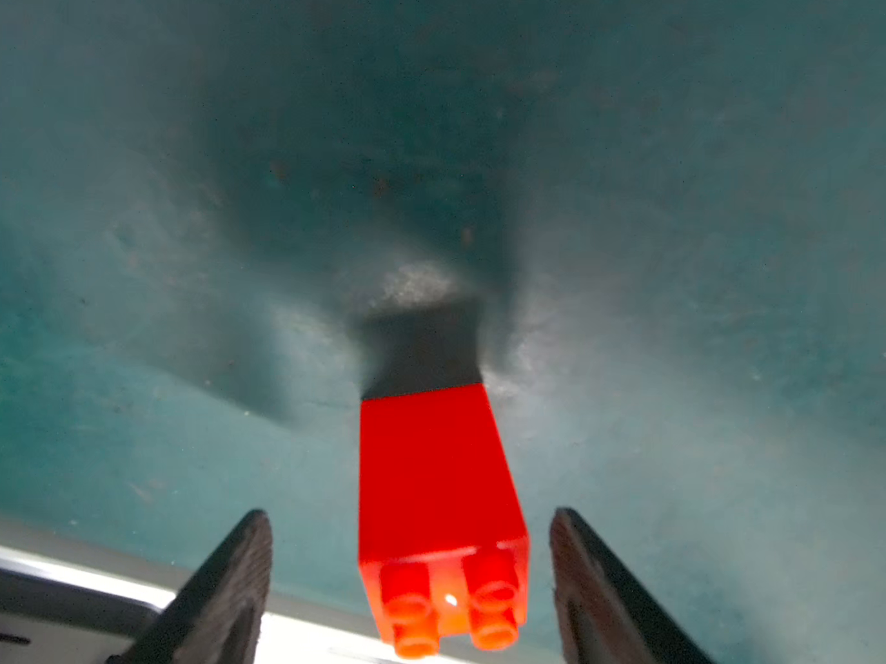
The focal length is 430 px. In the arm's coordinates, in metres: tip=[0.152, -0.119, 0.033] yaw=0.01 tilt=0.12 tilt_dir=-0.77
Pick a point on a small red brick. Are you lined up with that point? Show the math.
Small red brick: pixel (440, 511)
Spot straight below the gripper: (410, 543)
Error right in the picture: about 0.006 m
Error up in the picture: about 0.014 m
Picture right, in the arm's axes = (cos(yaw), sin(yaw)) = (cos(0.01), sin(0.01)) = (1.000, 0.010)
Picture up, in the arm's axes = (-sin(yaw), cos(yaw)) = (-0.010, 1.000)
Move = error right * picture right + error up * picture up = 0.006 * (1.000, 0.010) + 0.014 * (-0.010, 1.000) = (0.006, 0.014) m
Target = tip + move = (0.152, -0.119) + (0.006, 0.014) = (0.158, -0.105) m
Distance to move = sqrt(0.006^2 + 0.014^2) = 0.015 m
Lined up (within 0.02 m)? 0.015 < 0.02, so yes
